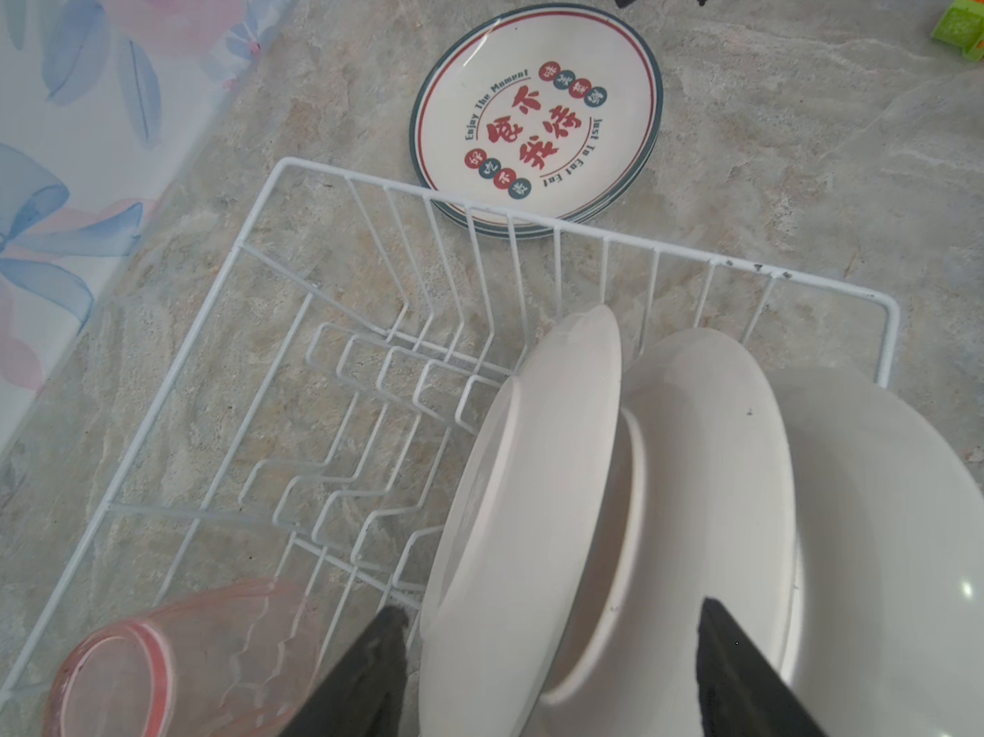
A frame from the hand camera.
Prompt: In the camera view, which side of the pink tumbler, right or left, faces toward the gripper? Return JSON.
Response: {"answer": "right"}

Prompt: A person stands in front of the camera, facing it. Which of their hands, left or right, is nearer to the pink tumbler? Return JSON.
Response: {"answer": "right"}

